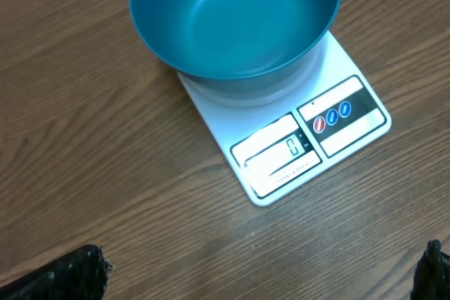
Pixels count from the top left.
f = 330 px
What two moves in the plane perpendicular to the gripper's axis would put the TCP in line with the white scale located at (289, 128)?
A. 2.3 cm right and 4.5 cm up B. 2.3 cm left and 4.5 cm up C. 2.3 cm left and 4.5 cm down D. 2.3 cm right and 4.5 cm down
D
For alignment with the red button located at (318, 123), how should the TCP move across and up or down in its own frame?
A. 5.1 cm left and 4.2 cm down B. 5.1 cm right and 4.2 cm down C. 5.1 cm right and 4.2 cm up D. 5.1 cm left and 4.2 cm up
B
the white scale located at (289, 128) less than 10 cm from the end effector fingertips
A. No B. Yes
A
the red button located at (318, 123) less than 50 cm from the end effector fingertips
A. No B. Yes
B
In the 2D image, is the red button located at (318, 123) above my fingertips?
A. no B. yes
B
